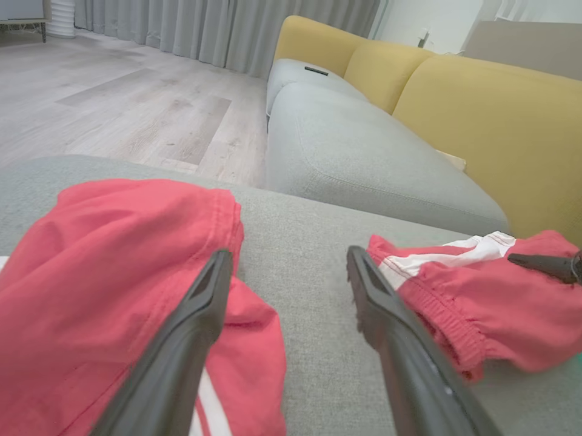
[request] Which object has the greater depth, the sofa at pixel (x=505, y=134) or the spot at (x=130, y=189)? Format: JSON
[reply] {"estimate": "sofa at pixel (x=505, y=134)"}
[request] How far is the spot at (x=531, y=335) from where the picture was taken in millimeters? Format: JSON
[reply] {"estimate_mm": 187}
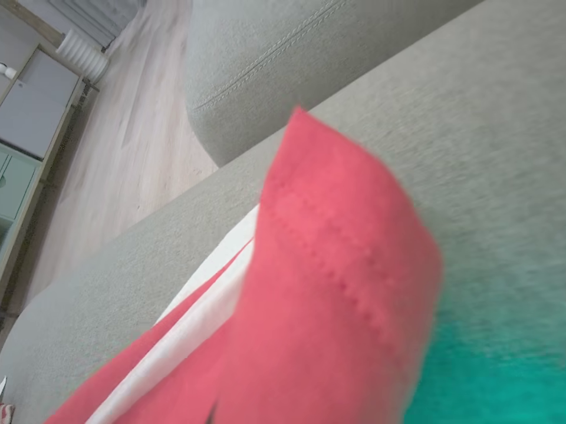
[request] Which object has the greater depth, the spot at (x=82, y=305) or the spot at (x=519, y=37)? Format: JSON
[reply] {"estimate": "spot at (x=82, y=305)"}
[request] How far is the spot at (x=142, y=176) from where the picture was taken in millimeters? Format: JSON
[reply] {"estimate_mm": 1291}
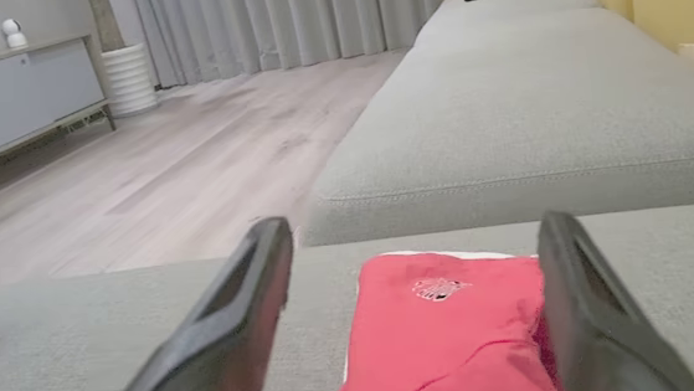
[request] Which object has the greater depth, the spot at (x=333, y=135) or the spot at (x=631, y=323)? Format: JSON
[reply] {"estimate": "spot at (x=333, y=135)"}
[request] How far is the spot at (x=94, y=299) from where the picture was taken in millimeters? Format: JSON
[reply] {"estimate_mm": 504}
